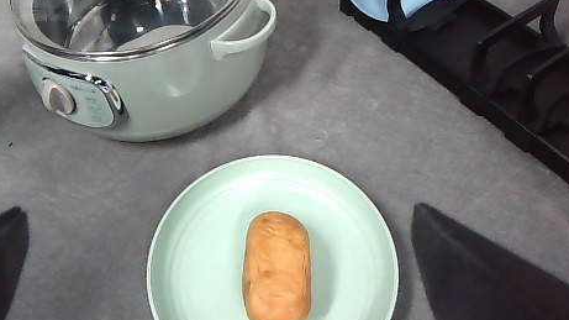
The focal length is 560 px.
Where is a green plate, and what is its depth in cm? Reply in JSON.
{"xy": [194, 265], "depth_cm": 47.2}
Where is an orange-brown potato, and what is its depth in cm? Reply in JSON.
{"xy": [277, 265], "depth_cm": 41.5}
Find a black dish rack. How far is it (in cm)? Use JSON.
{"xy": [528, 82], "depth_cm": 47.8}
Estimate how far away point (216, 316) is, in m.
0.443
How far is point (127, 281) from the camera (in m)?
0.480
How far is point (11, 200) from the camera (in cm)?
55.1
